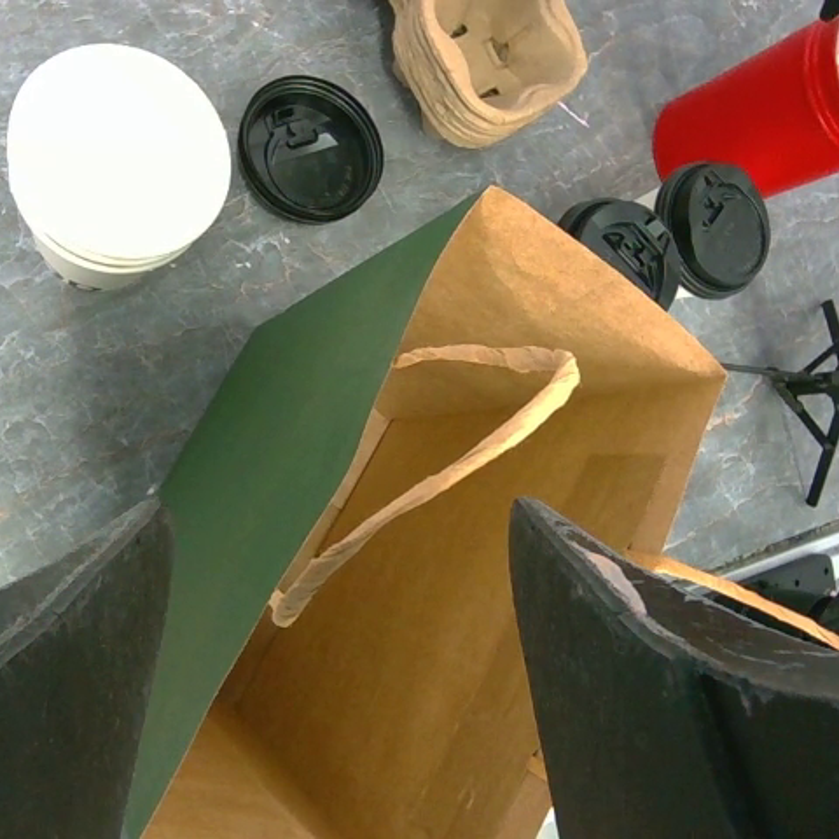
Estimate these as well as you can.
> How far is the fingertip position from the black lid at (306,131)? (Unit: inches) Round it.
Approximately 15 inches.
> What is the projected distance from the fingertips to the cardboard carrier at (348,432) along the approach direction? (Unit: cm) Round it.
6 centimeters along the approach axis.
